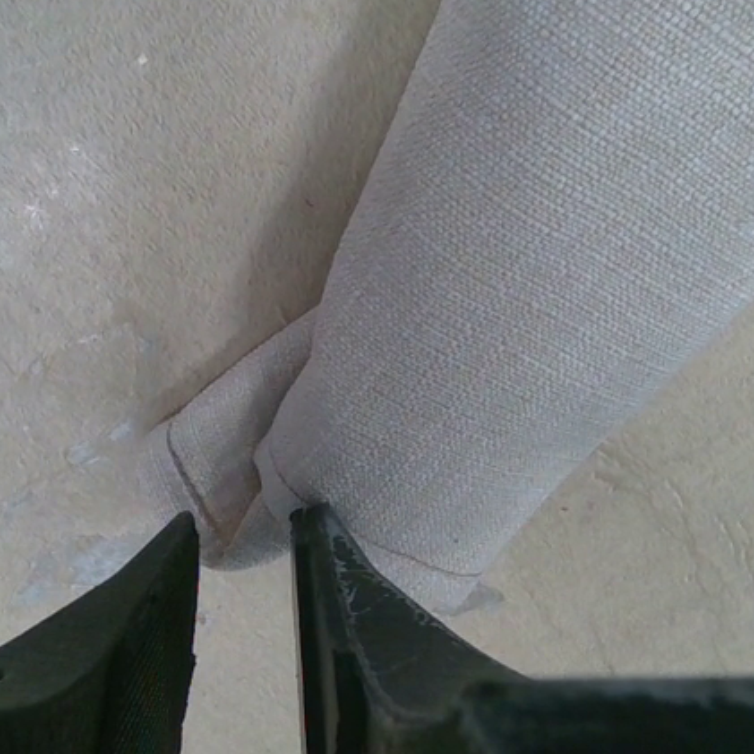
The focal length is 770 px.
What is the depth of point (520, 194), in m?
0.11
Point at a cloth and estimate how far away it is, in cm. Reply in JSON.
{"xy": [658, 108], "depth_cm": 10.2}
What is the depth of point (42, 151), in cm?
13.0
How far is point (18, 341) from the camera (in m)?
0.15
